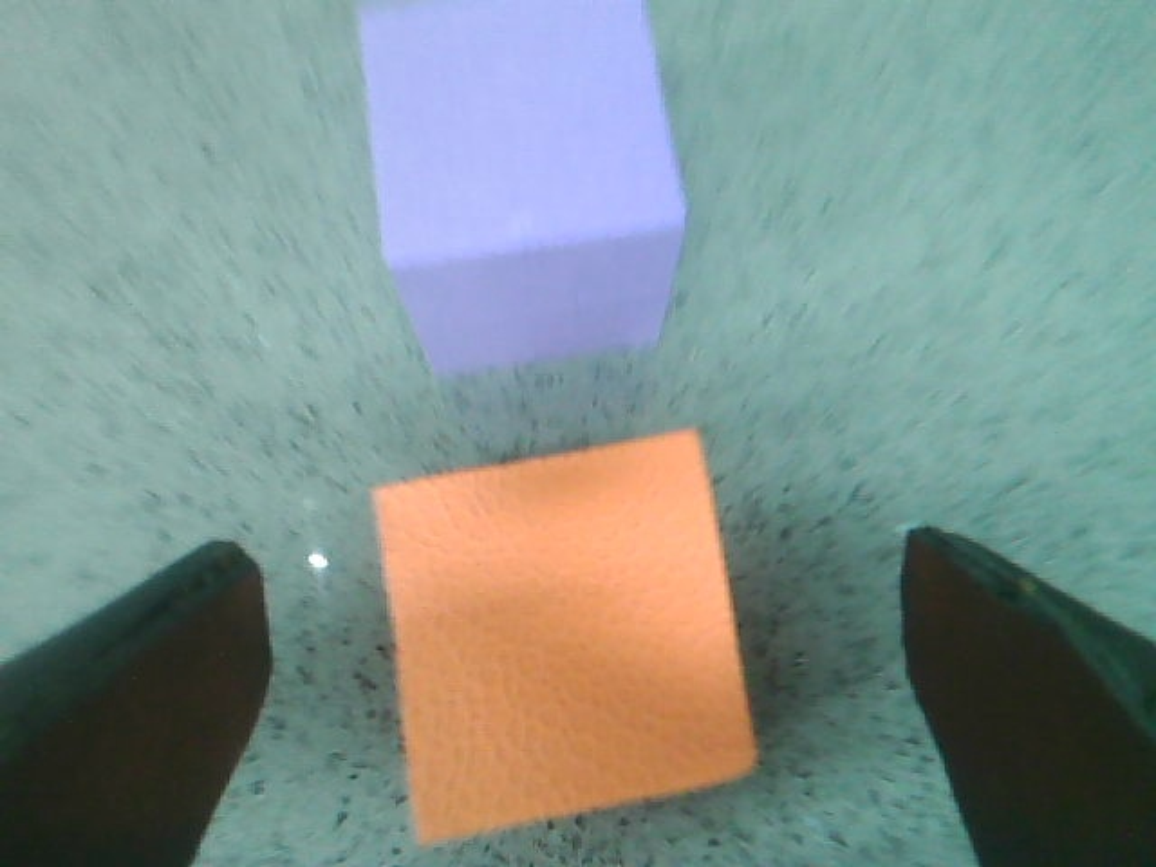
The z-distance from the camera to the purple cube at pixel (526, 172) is 18.3 cm.
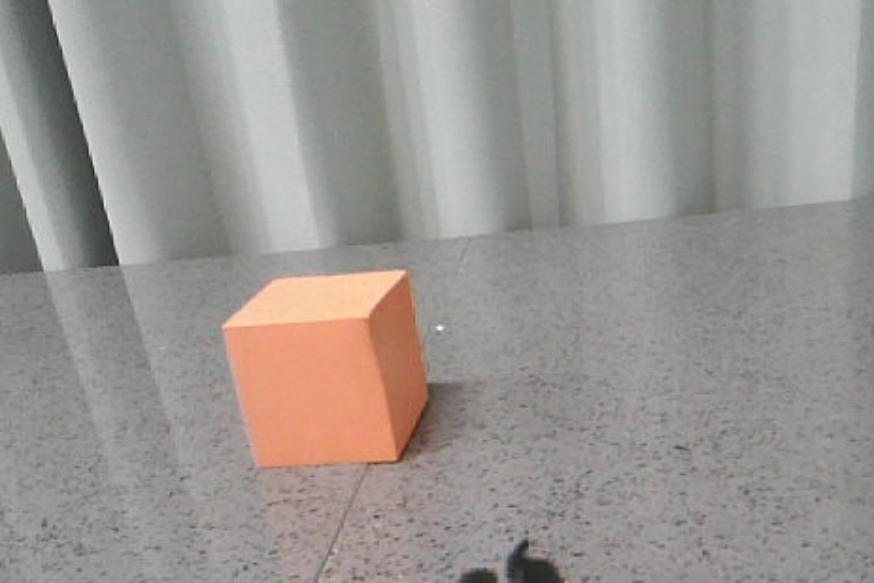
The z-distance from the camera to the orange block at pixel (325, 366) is 36.0 cm.
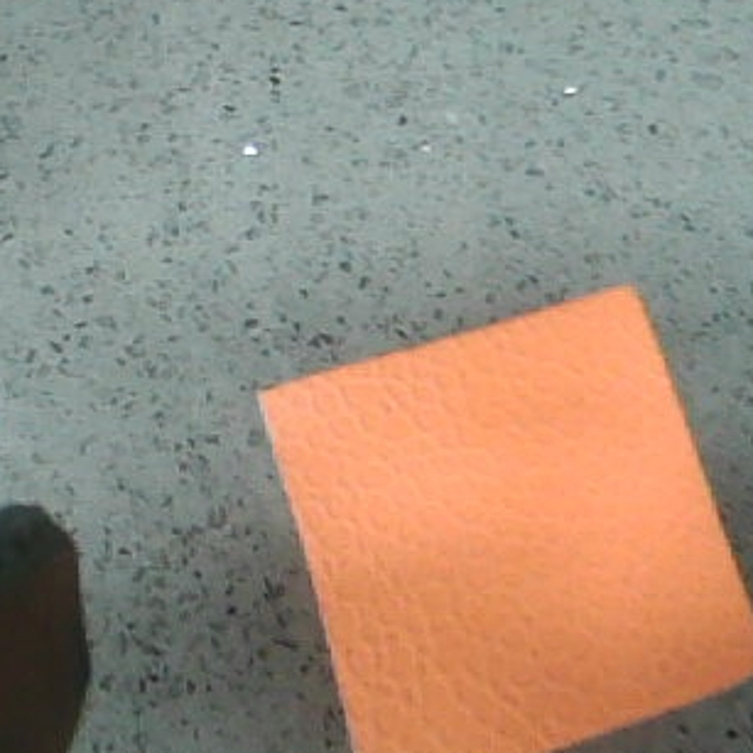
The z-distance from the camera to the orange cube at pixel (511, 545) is 16.9 cm.
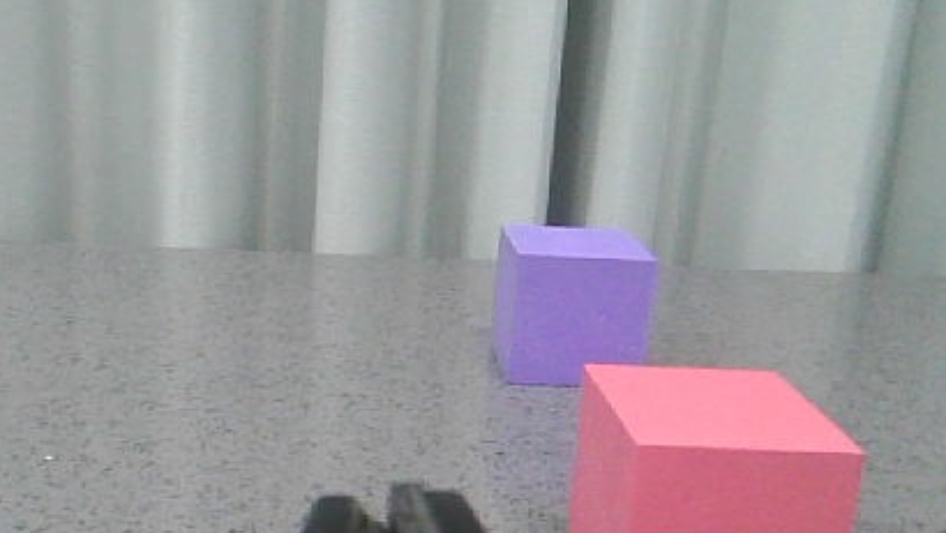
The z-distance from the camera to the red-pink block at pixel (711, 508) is 29.7 cm.
